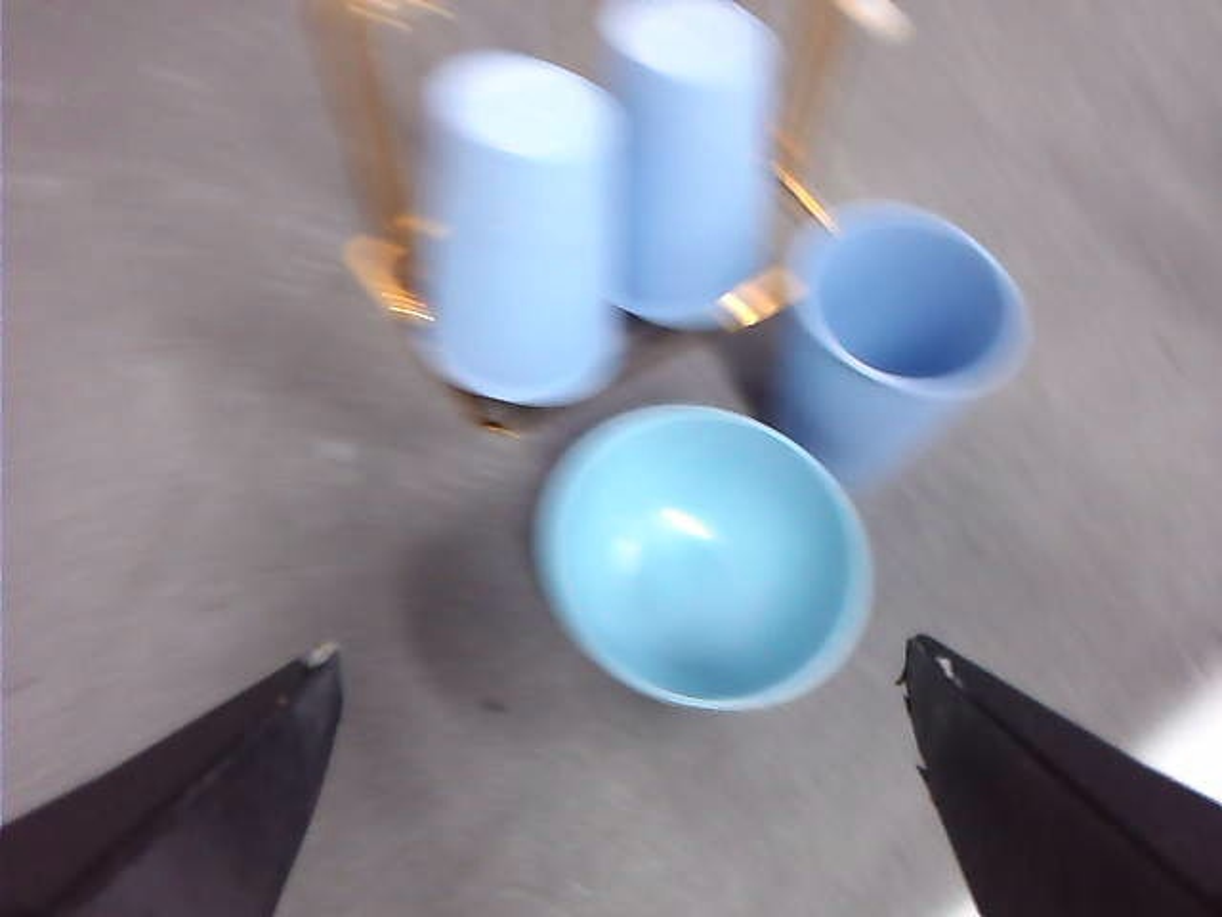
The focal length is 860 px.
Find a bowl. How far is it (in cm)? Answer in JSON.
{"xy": [701, 553], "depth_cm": 37.2}
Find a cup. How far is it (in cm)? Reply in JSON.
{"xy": [905, 329], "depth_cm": 36.9}
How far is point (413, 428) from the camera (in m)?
0.403
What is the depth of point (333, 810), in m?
0.324
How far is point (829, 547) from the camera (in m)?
0.343
